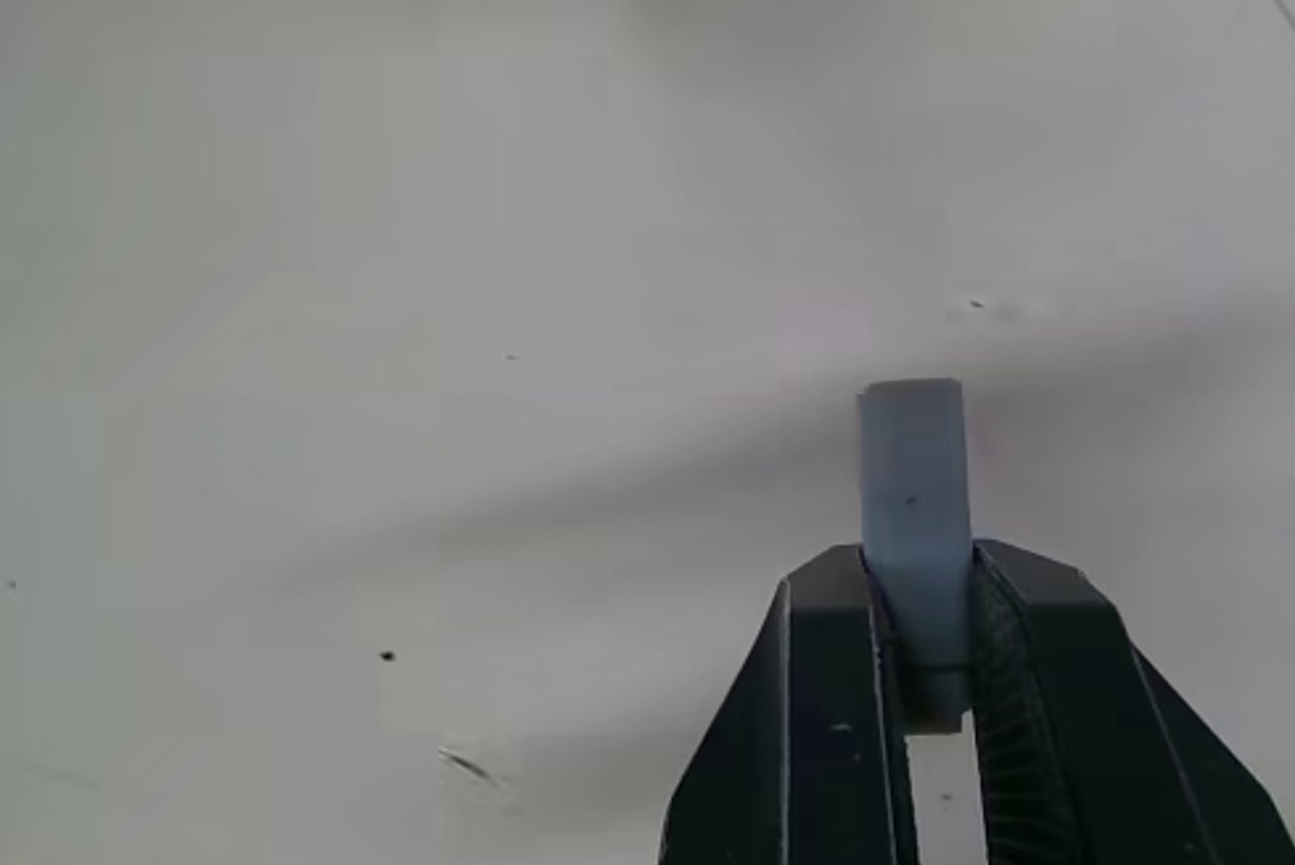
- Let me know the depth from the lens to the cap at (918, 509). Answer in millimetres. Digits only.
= 93
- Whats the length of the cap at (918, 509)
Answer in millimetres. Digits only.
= 32
